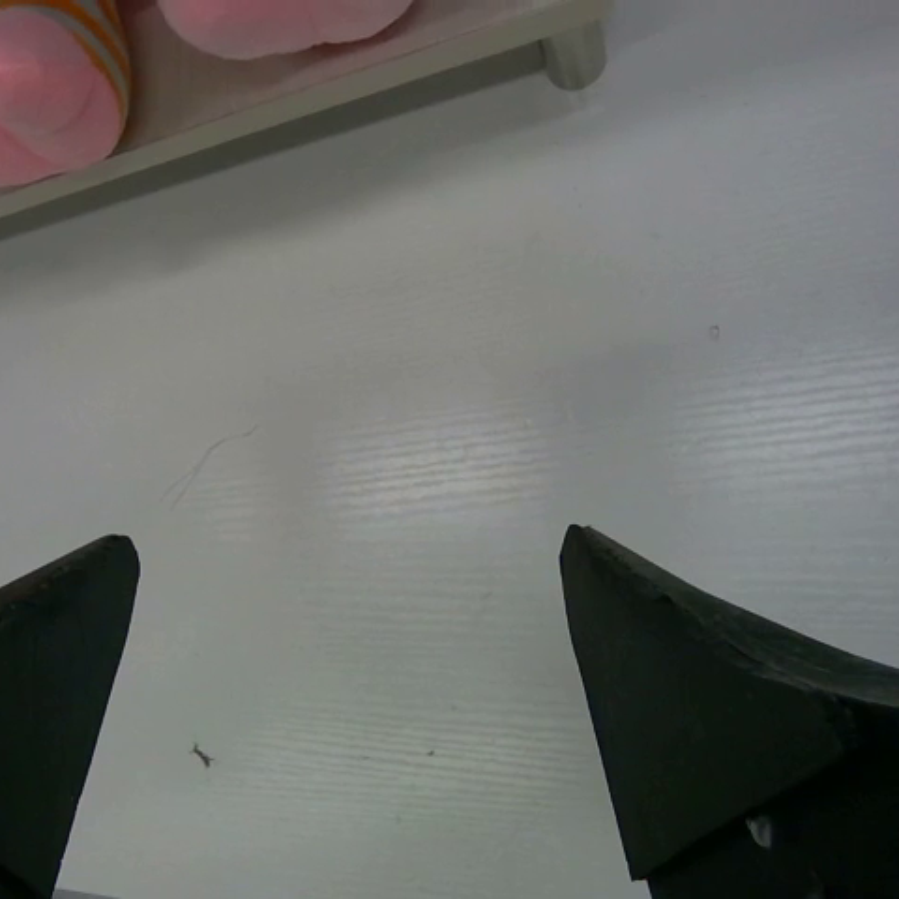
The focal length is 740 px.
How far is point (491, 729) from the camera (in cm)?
29.8
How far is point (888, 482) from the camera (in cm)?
25.3
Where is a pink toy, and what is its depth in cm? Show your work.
Position in the image: (238, 29)
Opposite edges: (176, 29), (381, 29)
Size in the image = 381 - 176 = 205 px
True size ~ 7.0 cm
Depth = focal length * true size / size in the image = 740 * 7.0 / 205 = 25.3 cm
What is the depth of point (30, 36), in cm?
24.8
